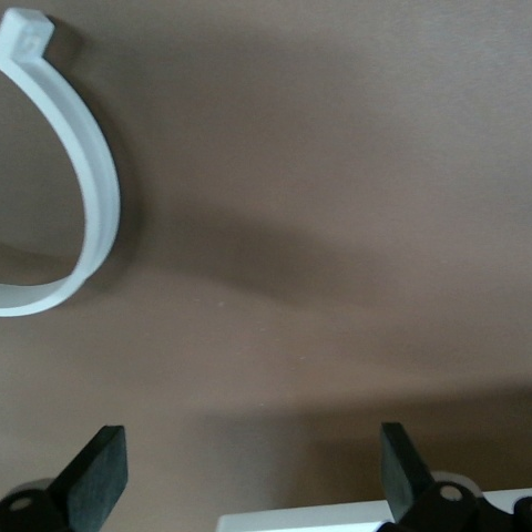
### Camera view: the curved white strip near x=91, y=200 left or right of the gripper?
left

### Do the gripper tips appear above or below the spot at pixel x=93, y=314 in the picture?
below

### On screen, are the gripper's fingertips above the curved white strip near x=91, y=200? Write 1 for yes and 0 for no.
0

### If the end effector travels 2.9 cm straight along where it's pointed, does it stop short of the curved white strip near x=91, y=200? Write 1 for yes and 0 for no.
1

